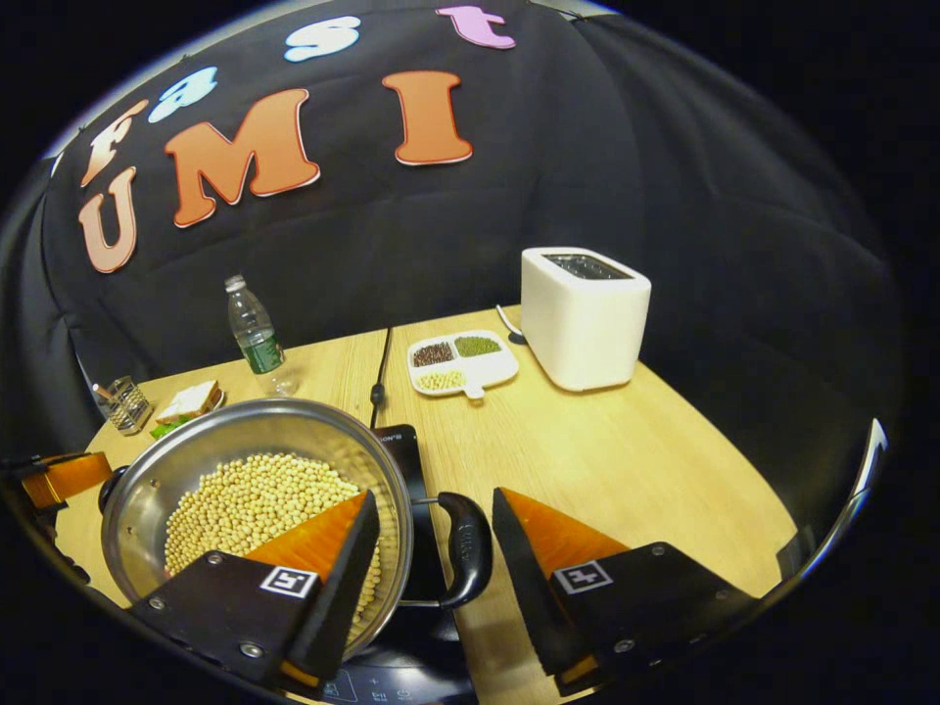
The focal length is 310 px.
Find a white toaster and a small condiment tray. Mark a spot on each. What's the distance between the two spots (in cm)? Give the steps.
White toaster: pixel (582, 292), depth ≈ 29.3 cm
Small condiment tray: pixel (487, 368), depth ≈ 42.6 cm
Difference across the image ≈ 12.4 cm
Depth difference = 42.6 - 29.3 = 13.3 cm
Distance = √(difference across the image² + depth difference²) = √(12.4² + 13.3²) = 18.2 cm
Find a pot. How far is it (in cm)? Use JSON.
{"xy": [299, 427], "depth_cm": 23.6}
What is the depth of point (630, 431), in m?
0.29
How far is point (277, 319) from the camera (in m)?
0.67
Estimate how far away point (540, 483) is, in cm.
26.4
